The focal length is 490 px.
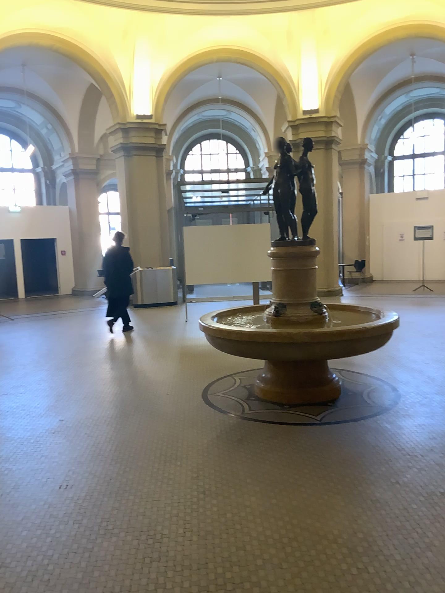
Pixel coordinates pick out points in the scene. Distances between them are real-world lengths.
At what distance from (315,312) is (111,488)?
8.31 feet

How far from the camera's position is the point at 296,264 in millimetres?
4746

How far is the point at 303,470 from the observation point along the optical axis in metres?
3.29

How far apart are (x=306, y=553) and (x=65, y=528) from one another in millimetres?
1316

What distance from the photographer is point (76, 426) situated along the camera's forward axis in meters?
4.20

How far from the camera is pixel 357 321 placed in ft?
14.3

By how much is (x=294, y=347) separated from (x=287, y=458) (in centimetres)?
92

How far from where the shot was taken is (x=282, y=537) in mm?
2561

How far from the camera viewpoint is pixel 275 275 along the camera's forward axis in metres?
4.94

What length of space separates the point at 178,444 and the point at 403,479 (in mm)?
1623

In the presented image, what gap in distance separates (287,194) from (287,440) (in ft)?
7.83

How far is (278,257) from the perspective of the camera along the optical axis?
4.85 m

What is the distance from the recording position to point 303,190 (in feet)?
15.6

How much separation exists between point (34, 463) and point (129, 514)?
42.4 inches

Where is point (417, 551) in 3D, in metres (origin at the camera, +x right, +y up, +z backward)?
(0.96, -1.28, -2.41)

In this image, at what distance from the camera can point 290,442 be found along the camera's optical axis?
374 centimetres

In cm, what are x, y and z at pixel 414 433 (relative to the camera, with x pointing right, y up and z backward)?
(149, -111, -379)

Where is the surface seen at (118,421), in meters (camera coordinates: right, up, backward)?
(-0.90, -1.14, -4.27)
